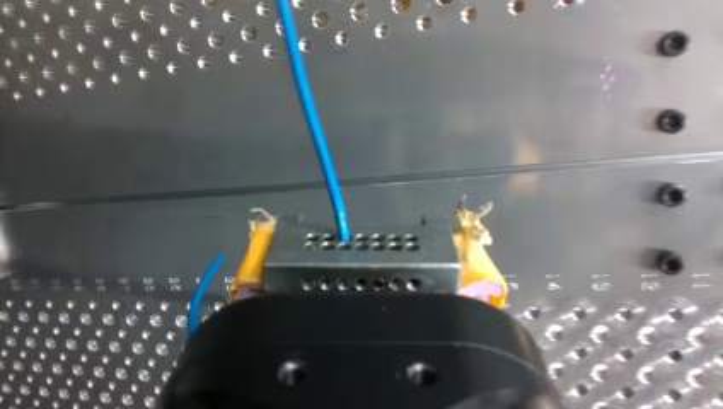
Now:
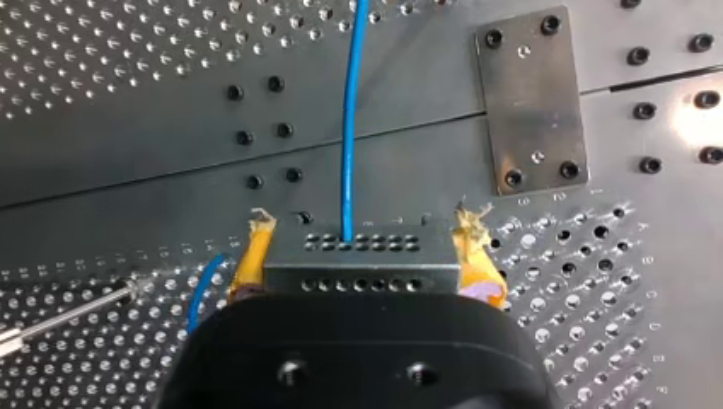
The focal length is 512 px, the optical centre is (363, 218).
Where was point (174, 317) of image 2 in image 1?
hidden
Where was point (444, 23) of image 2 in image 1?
out of view
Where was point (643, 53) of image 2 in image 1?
out of view
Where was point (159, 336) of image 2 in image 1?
hidden
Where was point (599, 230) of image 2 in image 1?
out of view
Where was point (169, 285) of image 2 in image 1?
hidden
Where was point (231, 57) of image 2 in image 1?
out of view
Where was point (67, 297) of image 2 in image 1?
hidden
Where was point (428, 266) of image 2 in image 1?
moved
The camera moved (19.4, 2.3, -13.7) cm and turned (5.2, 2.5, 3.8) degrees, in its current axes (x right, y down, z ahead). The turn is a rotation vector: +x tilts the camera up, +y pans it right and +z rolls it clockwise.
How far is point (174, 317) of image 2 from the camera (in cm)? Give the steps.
In image 1: hidden, so can't triangulate
Depth ≈ 39.5 cm
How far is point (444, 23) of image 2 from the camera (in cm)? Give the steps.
In image 1: out of view, so can't triangulate
Depth ≈ 32.7 cm
